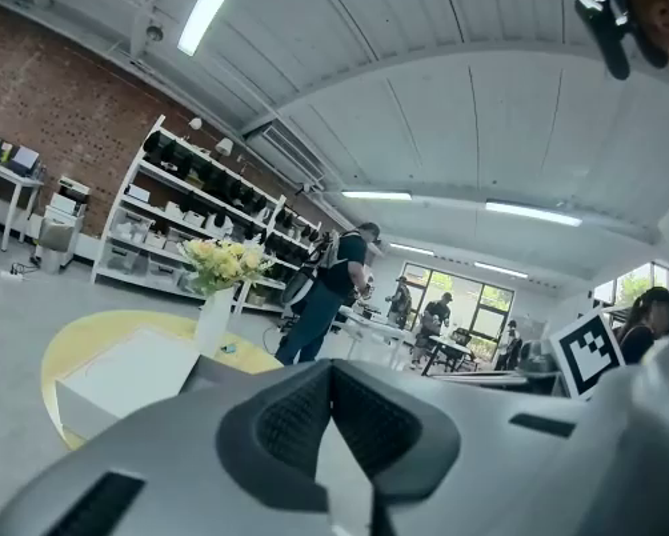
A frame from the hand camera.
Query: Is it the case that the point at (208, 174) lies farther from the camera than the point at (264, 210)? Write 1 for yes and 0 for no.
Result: 0
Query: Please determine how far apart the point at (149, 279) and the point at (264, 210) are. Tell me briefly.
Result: Around 1.80 m.
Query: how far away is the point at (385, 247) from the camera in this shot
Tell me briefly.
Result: The depth is 5.34 m.
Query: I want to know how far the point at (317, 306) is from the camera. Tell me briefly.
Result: Close to 1.74 m.
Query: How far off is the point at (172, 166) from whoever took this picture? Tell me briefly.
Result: Roughly 1.80 m.
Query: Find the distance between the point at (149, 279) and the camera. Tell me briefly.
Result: About 1.79 m from the camera.
